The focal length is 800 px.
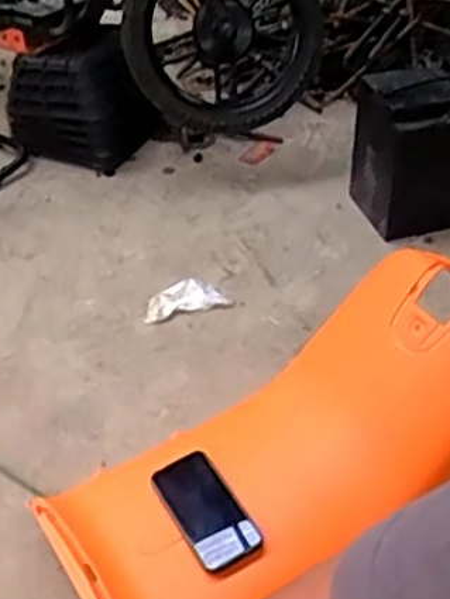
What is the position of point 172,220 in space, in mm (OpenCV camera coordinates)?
(-102, -156, 1598)

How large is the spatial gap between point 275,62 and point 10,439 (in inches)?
42.60

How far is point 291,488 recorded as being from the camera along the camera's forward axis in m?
1.030

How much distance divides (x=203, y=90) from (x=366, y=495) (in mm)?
1257

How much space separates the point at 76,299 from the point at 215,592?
26.44 inches

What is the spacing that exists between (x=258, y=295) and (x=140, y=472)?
484mm

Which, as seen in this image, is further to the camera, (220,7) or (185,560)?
(220,7)

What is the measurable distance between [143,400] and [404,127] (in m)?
0.640

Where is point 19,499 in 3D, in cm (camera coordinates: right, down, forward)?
(-28.5, 27.8, 112.3)

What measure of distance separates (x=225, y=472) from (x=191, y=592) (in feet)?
0.570

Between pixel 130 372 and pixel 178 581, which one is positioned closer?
pixel 178 581

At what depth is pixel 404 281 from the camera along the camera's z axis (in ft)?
3.560

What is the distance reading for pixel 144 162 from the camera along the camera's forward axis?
177.2 cm

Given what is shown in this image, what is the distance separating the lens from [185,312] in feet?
4.629

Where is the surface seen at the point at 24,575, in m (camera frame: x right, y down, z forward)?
(-0.255, 0.354, 1.032)

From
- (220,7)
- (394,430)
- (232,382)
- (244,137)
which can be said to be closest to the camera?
(394,430)

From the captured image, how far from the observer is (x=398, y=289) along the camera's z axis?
1.085 m

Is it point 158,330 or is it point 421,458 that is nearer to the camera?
point 421,458

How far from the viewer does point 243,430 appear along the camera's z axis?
42.70 inches

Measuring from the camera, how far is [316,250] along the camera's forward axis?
152.2cm

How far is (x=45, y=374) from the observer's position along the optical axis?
1.316 m

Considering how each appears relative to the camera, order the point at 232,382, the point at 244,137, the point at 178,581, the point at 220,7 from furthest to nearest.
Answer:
the point at 244,137 → the point at 220,7 → the point at 232,382 → the point at 178,581

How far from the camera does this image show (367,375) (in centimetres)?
107.2
